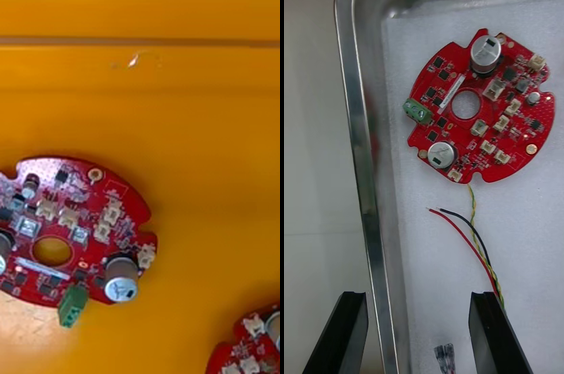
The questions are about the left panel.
Depth-wise, how much farther is the point at (141, 237) than the point at (19, 72)? Round it.
9 cm
I want to know how far the point at (276, 271) is from the camera. Round it.
29 cm
what is distance of the point at (210, 347) to the camera
Round it.
31 cm
